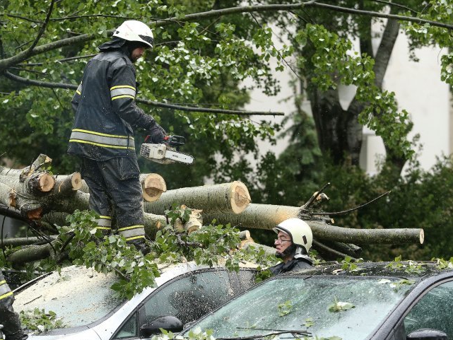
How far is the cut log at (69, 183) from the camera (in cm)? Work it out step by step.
Edges: (54, 184), (82, 181)
Physical size ≈ 24.9 cm
Size in pixels = √((82 − 54)² + (184 − 181)²) = 28 px
Focal length ≈ 1810 px
Distance from the camera = focal length × physical size / size in pixels = 1810 × 24.9 / 28 = 1609.6 cm
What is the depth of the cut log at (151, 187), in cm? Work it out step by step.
Edges: (152, 173), (152, 201)
Physical size ≈ 27.2 cm
Size in pixels = 201 − 173 = 28 px
Distance from the camera = focal length × physical size / size in pixels = 1810 × 27.2 / 28 = 1758.3 cm
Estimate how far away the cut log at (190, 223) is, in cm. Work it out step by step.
Edges: (188, 207), (188, 233)
Physical size ≈ 22.5 cm
Size in pixels = 233 − 207 = 26 px
Distance from the camera = focal length × physical size / size in pixels = 1810 × 22.5 / 26 = 1566.3 cm
